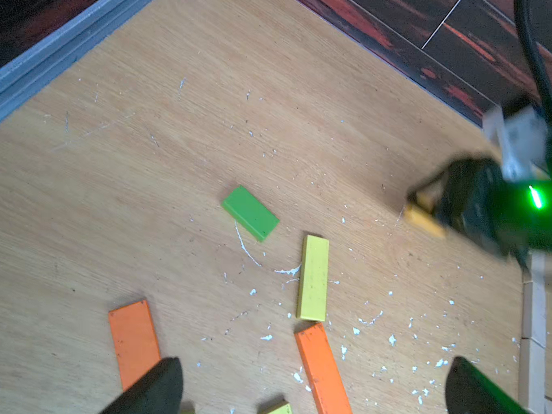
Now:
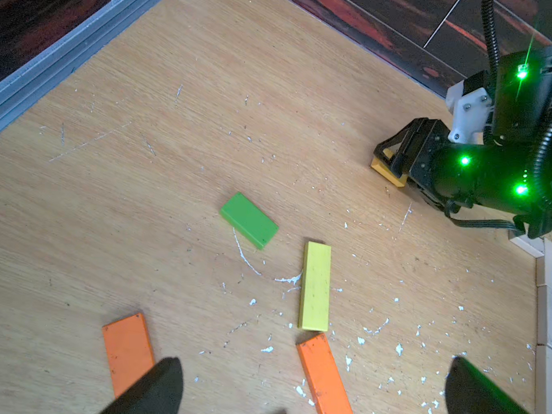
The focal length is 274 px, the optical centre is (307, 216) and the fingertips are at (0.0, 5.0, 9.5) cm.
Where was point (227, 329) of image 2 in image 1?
[228, 317]
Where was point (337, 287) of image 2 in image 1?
[335, 280]
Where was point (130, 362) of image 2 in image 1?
[135, 347]
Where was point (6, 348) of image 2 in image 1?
[13, 331]
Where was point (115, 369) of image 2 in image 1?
[120, 353]
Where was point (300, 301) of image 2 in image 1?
[298, 292]
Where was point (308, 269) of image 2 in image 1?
[307, 262]
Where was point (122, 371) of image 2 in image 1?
[127, 356]
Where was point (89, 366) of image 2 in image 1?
[95, 350]
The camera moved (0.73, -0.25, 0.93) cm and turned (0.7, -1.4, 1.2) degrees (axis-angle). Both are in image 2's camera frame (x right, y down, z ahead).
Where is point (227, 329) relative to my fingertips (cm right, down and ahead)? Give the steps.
In image 1: (228, 317)
Lens distortion: small
Corrected for the turn = (228, 317) rotated by (-0.7, 1.4, -1.2) degrees = (237, 322)
Shift in x = 237 - 227 = 10 px
Pixels from centre = 237 - 307 = -70 px
Depth = (focal length * move right - pixels from centre * move ahead) / shift = (274 * 0.73 - (-70) * 0.93) / 10 = (200.02 - (-65.1)) / 10 = 265.12 / 10 = 26.5 cm
Right of the camera ≈ -7.8 cm
Down from the camera ≈ 10.2 cm
Offset = (right, down, depth) - fingertips = (-7.8, 10.2, 26.5) - (0.0, 5.0, 9.5) = (-7.8, 5.2, 17.0) cm
Between the fingers? no
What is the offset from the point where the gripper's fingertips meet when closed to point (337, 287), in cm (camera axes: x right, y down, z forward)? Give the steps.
In image 1: (335, 280)
Lens distortion: small
Corrected for the turn = (335, 280) rotated by (-0.7, 1.4, -1.2) degrees = (343, 283)
Shift in x = 343 - 337 = 6 px, too small to triangulate
Depth ≈ 31.8 cm
Right of the camera ≈ 3.6 cm
Down from the camera ≈ 7.7 cm
Offset = (right, down, depth) - fingertips = (3.6, 7.7, 31.8) - (0.0, 5.0, 9.5) = (3.6, 2.7, 22.3) cm
Between the fingers? no
